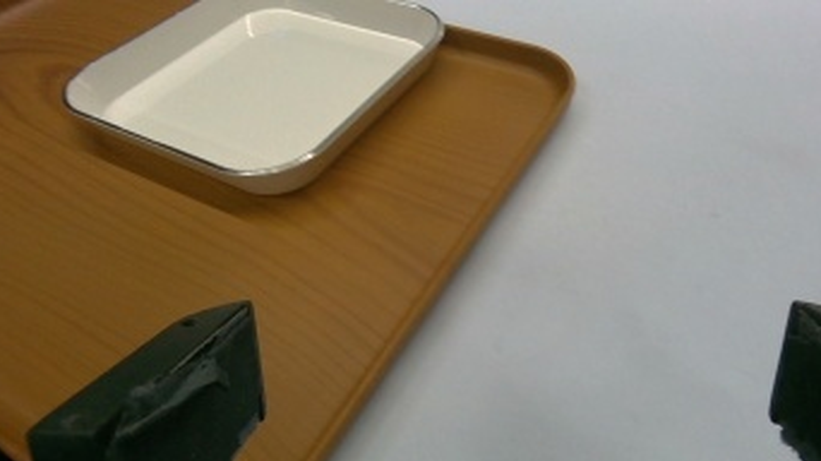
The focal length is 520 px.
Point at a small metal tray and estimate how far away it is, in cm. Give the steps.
Position in the image: (248, 87)
Edge pixels: (66, 97), (397, 97)
Apparent span = 397 - 66 = 331 px
Actual span: about 16.0 cm
Depth = focal length * actual span / apparent span = 520 * 16.0 / 331 = 25.1 cm
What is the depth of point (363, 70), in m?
0.280
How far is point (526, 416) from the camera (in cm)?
16.8
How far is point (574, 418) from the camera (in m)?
0.167
